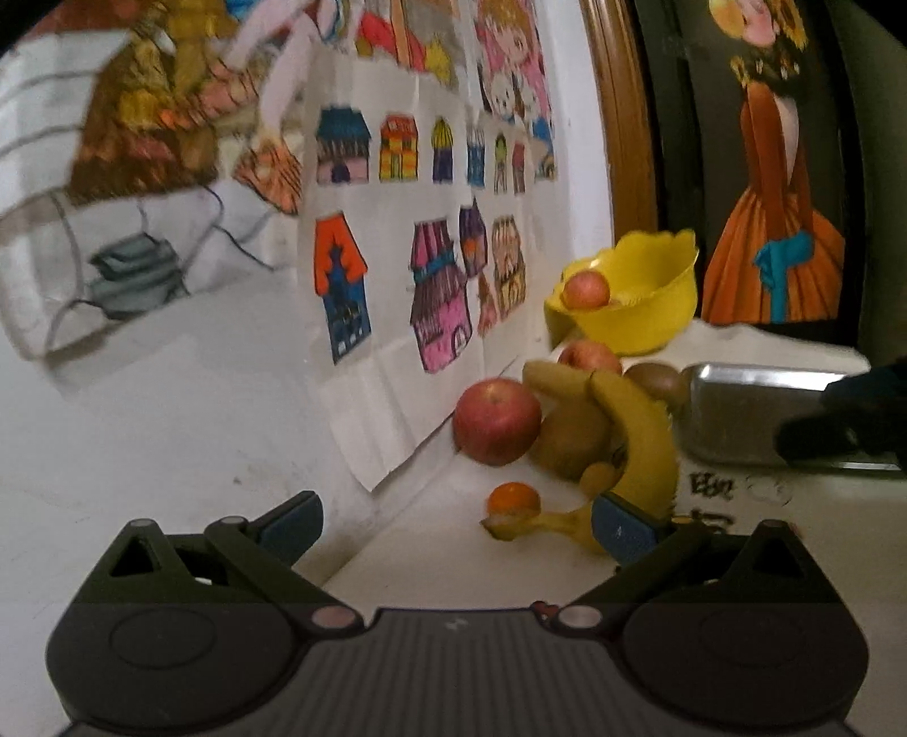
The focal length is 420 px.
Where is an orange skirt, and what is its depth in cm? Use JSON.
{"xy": [735, 295], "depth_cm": 83.0}
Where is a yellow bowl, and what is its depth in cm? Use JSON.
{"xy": [650, 275], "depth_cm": 55.5}
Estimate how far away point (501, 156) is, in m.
0.374
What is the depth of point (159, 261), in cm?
12.7
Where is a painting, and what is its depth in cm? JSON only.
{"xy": [439, 318], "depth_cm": 31.0}
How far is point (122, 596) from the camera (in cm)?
4.9
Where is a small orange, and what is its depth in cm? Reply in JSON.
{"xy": [515, 497], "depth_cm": 25.2}
